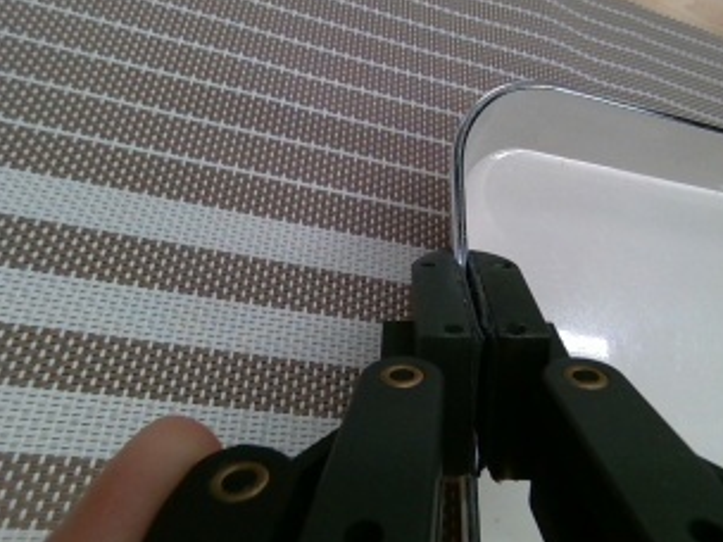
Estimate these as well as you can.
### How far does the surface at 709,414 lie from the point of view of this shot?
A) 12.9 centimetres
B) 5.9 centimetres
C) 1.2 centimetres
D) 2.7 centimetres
A

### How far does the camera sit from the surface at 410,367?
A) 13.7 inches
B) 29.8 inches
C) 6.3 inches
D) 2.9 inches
D

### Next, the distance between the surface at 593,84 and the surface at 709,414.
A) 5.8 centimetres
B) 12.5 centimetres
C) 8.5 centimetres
B

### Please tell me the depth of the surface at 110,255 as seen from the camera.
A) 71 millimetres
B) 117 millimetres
B

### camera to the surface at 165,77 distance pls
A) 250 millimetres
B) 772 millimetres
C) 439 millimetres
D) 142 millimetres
D

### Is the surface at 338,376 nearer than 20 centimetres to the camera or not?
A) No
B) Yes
B

